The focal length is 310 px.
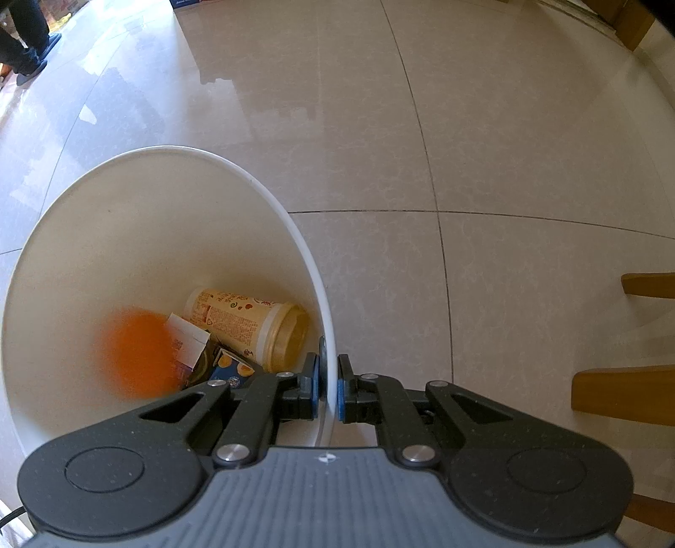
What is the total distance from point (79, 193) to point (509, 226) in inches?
19.09

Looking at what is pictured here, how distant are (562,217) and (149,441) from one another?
554mm

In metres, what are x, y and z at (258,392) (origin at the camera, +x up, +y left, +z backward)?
(-0.030, 0.019, -0.088)

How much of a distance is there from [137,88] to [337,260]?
0.614m

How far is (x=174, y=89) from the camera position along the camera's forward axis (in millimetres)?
487

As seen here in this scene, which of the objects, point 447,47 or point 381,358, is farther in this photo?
point 447,47

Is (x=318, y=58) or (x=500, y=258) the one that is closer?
(x=500, y=258)

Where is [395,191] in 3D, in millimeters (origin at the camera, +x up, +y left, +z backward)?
(137, -96, -404)

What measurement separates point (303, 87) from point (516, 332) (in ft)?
1.675

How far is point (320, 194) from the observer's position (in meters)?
0.412

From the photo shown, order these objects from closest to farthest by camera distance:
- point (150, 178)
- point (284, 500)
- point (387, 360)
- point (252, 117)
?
point (284, 500) < point (150, 178) < point (387, 360) < point (252, 117)

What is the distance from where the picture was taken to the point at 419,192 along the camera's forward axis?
402 mm

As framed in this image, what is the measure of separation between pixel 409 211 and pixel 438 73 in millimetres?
329

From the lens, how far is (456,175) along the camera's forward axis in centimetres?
40.5

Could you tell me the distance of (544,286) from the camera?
0.363 metres

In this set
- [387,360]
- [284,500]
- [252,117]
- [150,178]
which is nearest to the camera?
[284,500]

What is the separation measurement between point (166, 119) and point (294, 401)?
1.946ft

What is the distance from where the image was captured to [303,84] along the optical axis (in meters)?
0.463

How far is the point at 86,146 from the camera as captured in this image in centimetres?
47.9

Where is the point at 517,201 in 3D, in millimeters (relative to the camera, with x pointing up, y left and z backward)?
(136, -289, -393)

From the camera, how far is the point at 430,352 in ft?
1.168

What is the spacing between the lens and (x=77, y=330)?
0.191 metres

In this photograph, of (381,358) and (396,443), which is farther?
(381,358)
